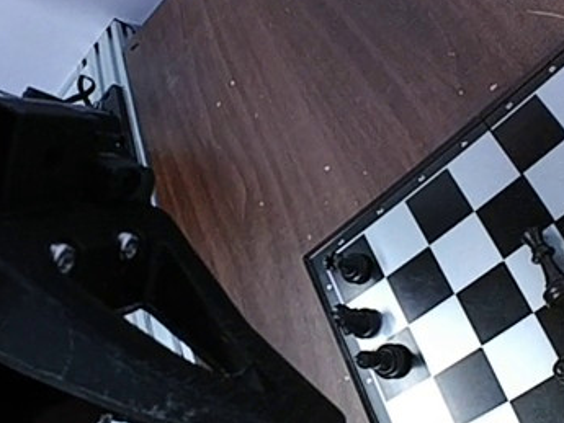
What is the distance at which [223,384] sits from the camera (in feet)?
0.313

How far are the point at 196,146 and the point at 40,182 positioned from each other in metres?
0.361

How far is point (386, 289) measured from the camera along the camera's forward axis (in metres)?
0.307

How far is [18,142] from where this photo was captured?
11.3cm

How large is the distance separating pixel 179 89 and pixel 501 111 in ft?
1.087

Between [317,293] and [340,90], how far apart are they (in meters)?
0.145

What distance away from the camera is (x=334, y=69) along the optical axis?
0.394m

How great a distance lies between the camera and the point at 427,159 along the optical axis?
310 mm

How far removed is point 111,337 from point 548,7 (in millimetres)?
310

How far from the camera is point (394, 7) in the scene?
369 millimetres

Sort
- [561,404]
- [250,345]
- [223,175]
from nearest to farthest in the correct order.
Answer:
[250,345] < [561,404] < [223,175]

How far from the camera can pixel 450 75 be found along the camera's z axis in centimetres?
32.9

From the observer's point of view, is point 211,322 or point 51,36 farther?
point 51,36

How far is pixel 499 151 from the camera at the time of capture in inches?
11.03

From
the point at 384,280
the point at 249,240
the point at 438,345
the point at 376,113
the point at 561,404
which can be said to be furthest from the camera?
the point at 249,240

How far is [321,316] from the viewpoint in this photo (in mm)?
352

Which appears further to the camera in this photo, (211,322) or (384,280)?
(384,280)

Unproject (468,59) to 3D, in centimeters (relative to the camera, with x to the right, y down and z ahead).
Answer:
(11.5, -9.3, 32.2)

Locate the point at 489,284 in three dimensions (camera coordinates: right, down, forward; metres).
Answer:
(0.105, 0.037, 0.267)

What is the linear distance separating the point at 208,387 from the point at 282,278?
0.950ft

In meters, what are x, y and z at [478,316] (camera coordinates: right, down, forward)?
(0.100, 0.053, 0.267)

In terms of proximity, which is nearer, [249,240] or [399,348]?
[399,348]

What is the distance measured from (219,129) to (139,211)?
33.5cm
